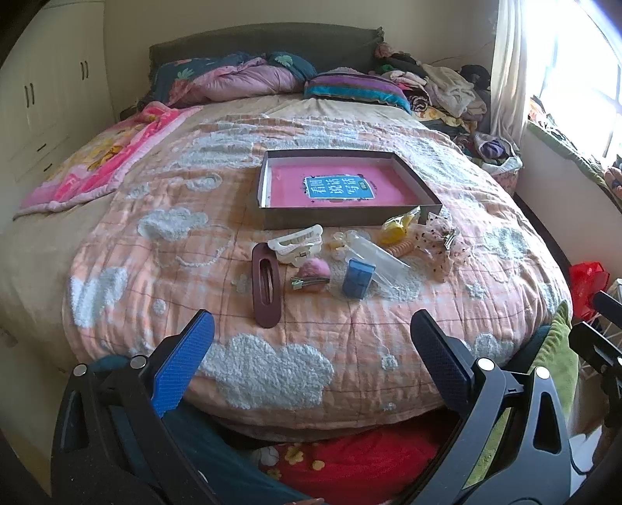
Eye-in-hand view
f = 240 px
[request] To tow the pink pom clip located at (313, 273) farther from the dotted bow, which way should the robot drag it, right or left?
[reply] left
[request] Which direction would be a mistaken instruction for sliding from the pink pom clip located at (313, 273) over to the dotted bow in this image, left or right?
[reply] left
